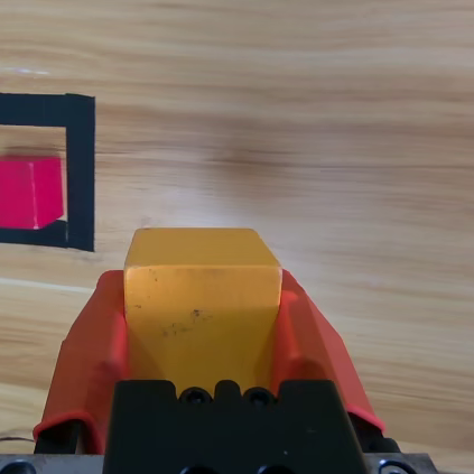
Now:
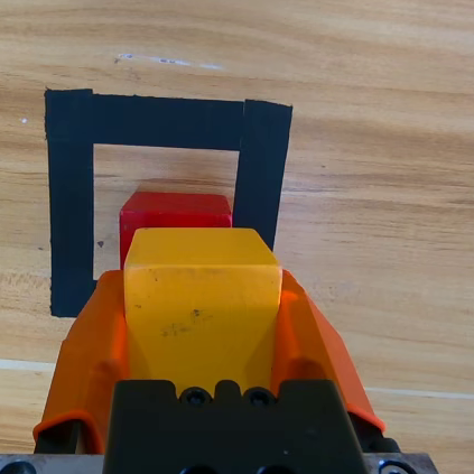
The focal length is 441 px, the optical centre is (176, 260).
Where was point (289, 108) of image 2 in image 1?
[93, 98]
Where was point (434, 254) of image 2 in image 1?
[203, 198]
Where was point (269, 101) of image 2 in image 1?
[80, 94]
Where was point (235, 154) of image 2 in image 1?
[63, 129]
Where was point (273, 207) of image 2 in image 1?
[91, 165]
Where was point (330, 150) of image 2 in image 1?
[122, 125]
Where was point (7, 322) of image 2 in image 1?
out of view
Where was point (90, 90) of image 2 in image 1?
out of view
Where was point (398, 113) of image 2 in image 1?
[162, 100]
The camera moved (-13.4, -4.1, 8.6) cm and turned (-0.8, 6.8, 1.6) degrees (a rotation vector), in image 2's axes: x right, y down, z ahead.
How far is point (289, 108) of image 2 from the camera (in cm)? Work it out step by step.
Match in image 1: (93, 98)
Lens distortion: small
Without the rotation = (93, 98) rotated by (0.8, -6.8, -1.6) degrees = (32, 89)
Shift in x = 32 − 289 = -257 px
Pixels from centre = 32 − 176 = -144 px
Depth = (focal length × move right − pixels from centre × move ahead) ÷ shift = (441 × (-13.4) − (-144) × 8.6) ÷ (-257) = (-5909.4 − (-1238.4)) ÷ (-257) = -4671 ÷ (-257) = 18.2 cm
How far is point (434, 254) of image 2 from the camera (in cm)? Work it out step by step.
Match in image 1: (203, 198)
Lens distortion: small
Without the rotation = (203, 198) rotated by (0.8, -6.8, -1.6) degrees = (149, 192)
Shift in x = 149 − 434 = -285 px
Pixels from centre = 149 − 176 = -27 px
Depth = (focal length × move right − pixels from centre × move ahead) ÷ shift = (441 × (-13.4) − (-27) × 8.6) ÷ (-285) = (-5909.4 − (-232.2)) ÷ (-285) = -5677.2 ÷ (-285) = 19.9 cm
